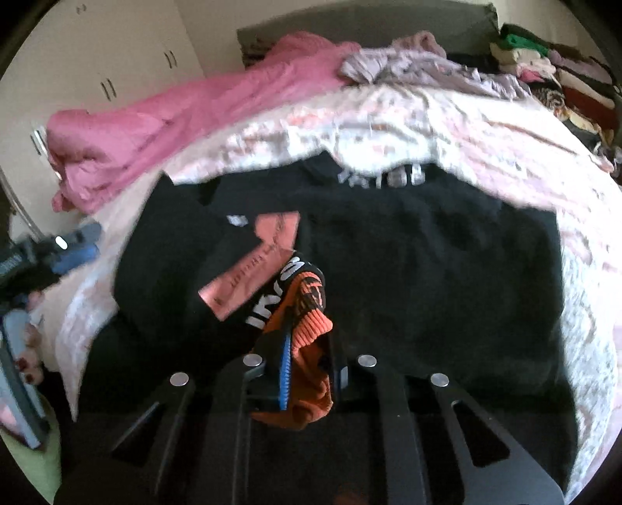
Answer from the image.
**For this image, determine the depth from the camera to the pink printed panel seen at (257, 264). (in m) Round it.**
That's 0.17 meters.

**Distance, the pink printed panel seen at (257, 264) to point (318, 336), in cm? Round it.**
9 centimeters

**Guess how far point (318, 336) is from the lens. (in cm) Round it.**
It's 10 centimeters away.

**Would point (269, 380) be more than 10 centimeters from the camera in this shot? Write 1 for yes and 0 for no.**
0

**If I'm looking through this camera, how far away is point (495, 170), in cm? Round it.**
22 centimeters, roughly.

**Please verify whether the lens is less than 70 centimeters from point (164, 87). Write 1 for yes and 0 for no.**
0

